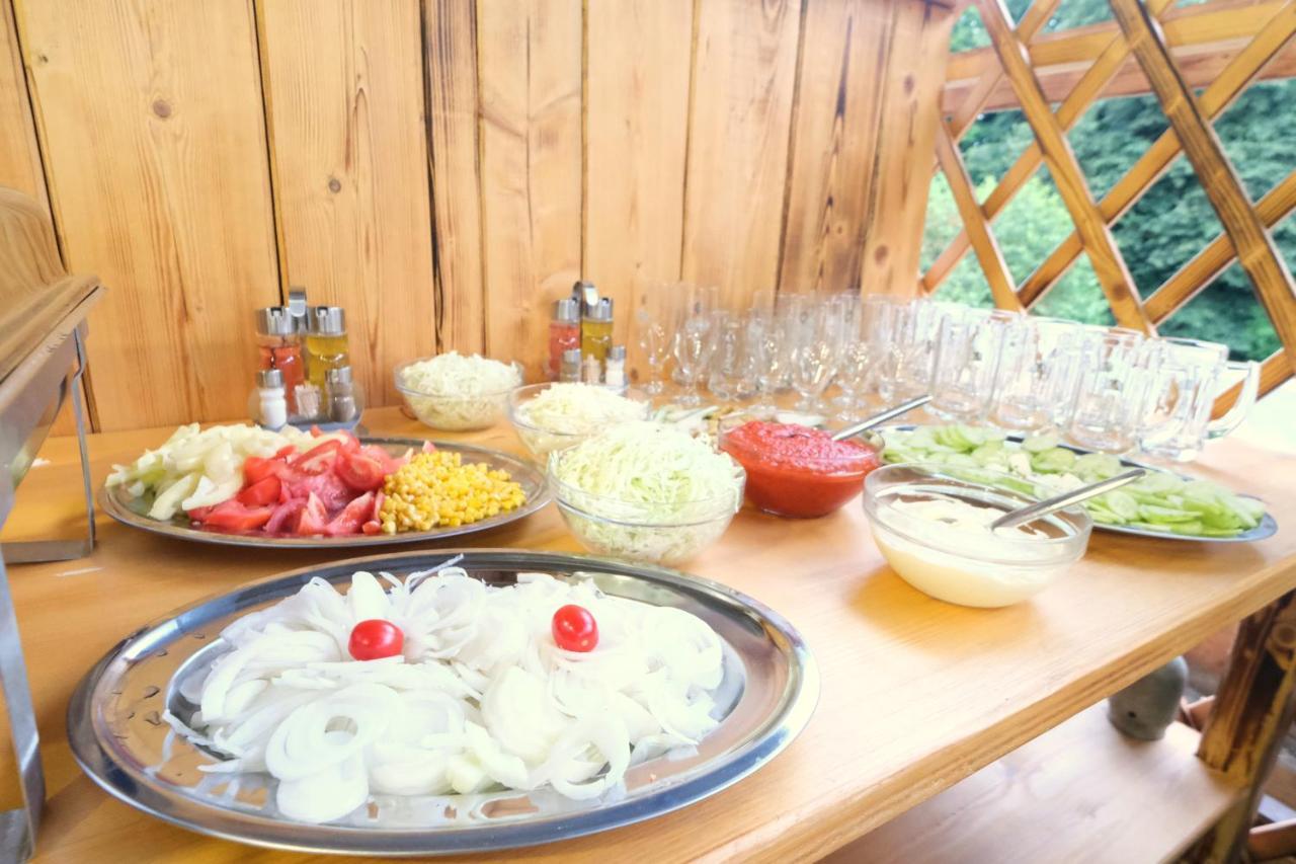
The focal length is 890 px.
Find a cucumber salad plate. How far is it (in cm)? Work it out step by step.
Position in the image: (1077, 470)
Opposite edges: (883, 430), (1276, 532)
Size in the image = sqrt((1276 - 883)^2 + (532 - 430)^2) = 406 px
Actual size: about 39.3 cm
Distance = focal length * actual size / size in the image = 890 * 39.3 / 406 = 86.2 cm
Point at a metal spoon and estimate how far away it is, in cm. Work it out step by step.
Position in the image: (1064, 499)
Opposite edges: (990, 527), (1146, 471)
Size in the image = sqrt((1146 - 990)^2 + (527 - 471)^2) = 166 px
Actual size: about 13.2 cm
Distance = focal length * actual size / size in the image = 890 * 13.2 / 166 = 70.8 cm
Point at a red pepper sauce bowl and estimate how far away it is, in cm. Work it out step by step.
Position in the image: (799, 465)
Opposite edges: (720, 448), (866, 476)
Size in the image = sqrt((866 - 720)^2 + (476 - 448)^2) = 149 px
Actual size: about 13.8 cm
Distance = focal length * actual size / size in the image = 890 * 13.8 / 149 = 82.4 cm
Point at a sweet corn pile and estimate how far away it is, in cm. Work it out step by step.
Position in the image: (444, 493)
Opposite edges: (383, 499), (521, 486)
Size in the image = sqrt((521 - 383)^2 + (499 - 486)^2) = 139 px
Actual size: about 11.8 cm
Distance = focal length * actual size / size in the image = 890 * 11.8 / 139 = 75.6 cm
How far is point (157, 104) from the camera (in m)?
0.90
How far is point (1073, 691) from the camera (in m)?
0.61
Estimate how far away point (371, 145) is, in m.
1.02
